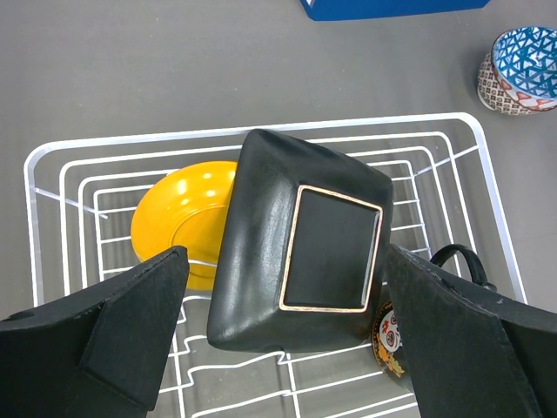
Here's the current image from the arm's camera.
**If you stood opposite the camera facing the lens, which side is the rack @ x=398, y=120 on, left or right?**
left

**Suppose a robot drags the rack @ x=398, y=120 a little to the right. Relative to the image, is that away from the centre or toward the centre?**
away from the centre

